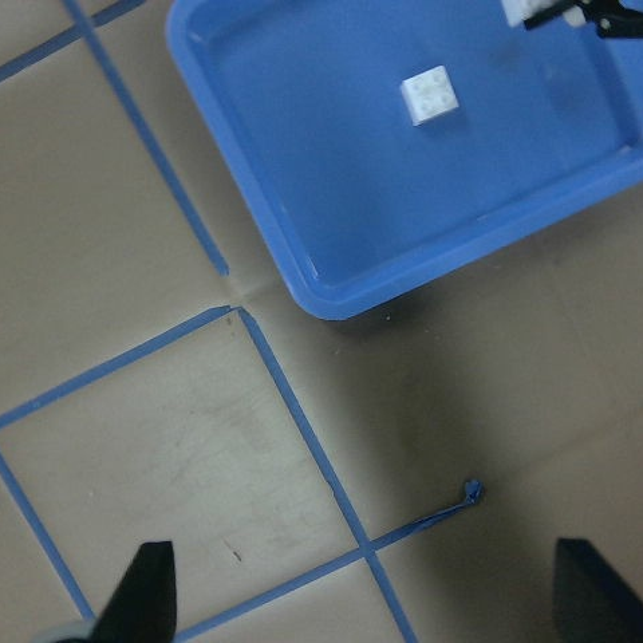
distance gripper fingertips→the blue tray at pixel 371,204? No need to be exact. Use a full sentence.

From the end effector fingertips to the blue tray at pixel 371,204 it is 37 centimetres.

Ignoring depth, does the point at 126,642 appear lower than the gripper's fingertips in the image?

Yes.

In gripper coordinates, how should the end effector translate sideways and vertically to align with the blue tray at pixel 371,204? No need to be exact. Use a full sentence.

The sideways and vertical offset from the gripper's axis to the blue tray at pixel 371,204 is 3 centimetres to the right and 11 centimetres up.

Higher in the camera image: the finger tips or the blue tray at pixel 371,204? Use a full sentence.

In the camera image, the blue tray at pixel 371,204 appears higher than the finger tips.

